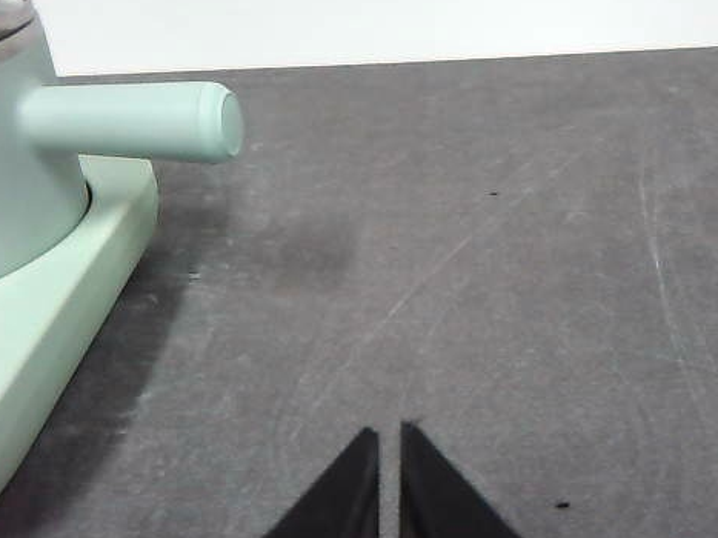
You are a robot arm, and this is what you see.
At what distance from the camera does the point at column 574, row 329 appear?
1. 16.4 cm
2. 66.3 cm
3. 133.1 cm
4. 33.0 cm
4.
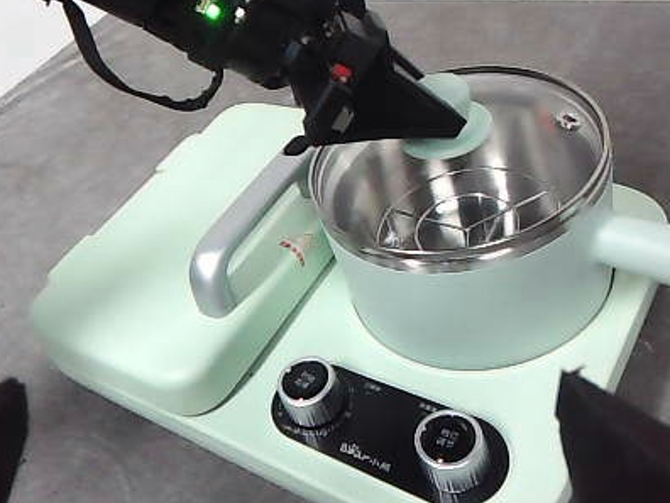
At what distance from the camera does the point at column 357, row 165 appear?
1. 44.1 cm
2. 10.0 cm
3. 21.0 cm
1.
